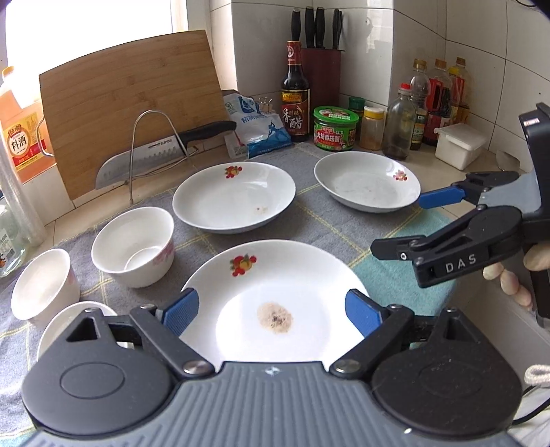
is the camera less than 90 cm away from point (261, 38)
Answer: Yes.
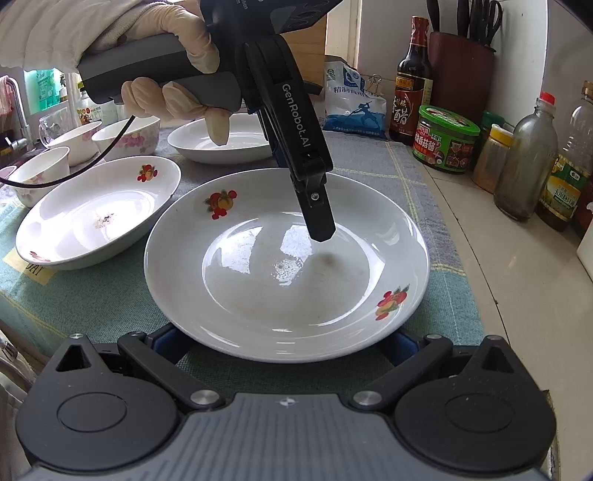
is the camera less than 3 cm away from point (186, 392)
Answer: No.
